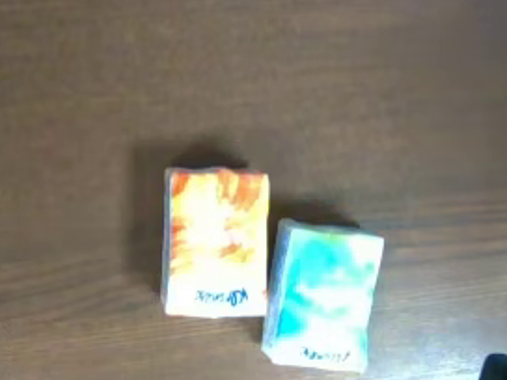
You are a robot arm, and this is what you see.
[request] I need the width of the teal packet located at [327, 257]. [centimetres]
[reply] 5.4 centimetres
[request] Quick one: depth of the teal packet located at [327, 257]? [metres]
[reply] 0.313 metres
